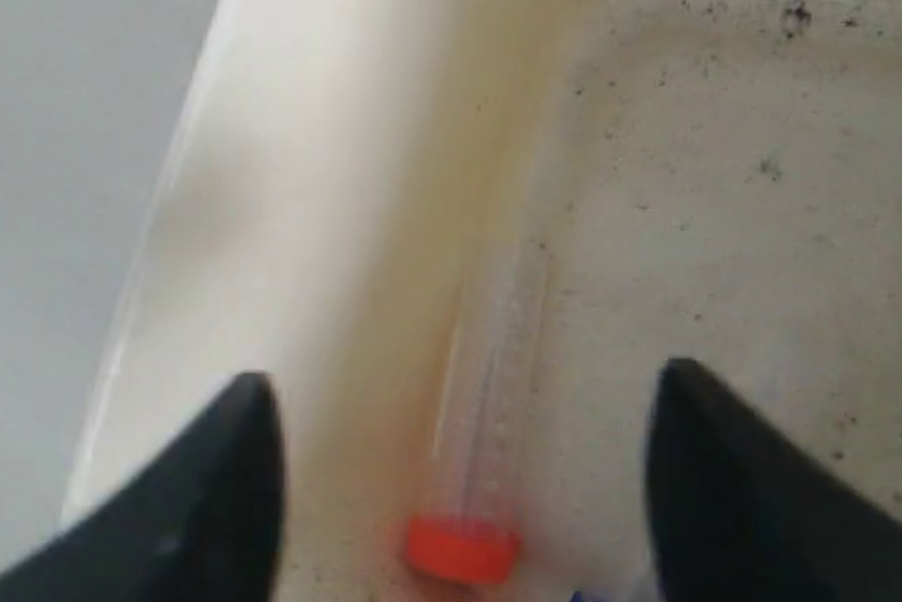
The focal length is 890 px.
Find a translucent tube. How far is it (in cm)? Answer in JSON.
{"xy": [463, 538], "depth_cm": 29.1}
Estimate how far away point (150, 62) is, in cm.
43.0
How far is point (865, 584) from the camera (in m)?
0.07
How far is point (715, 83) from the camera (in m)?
0.29
